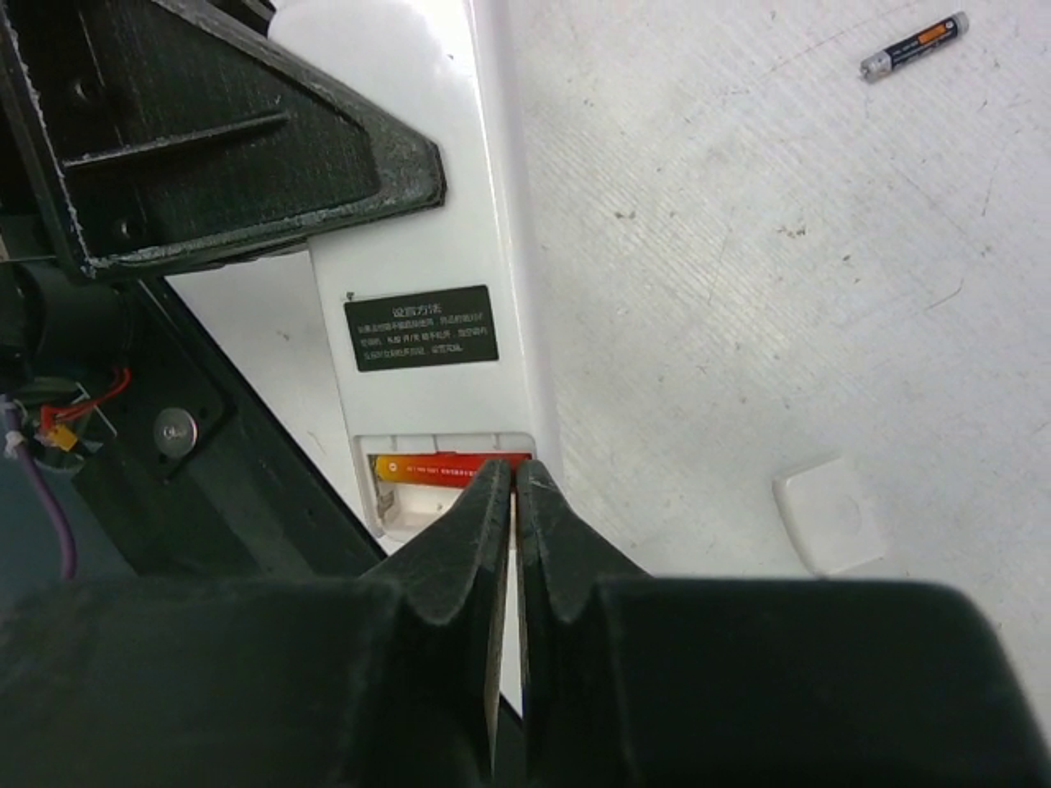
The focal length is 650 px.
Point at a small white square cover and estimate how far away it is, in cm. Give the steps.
Pixel: (838, 514)
Opposite edges: (789, 533), (874, 499)
Span in the image = √((874 − 789)² + (533 − 499)²) = 92 px
Physical span ≈ 4.1 cm
Depth = focal length × physical span / span in the image = 650 × 4.1 / 92 = 29.0 cm
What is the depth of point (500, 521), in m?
0.109
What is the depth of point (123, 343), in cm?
37.7
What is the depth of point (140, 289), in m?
0.388
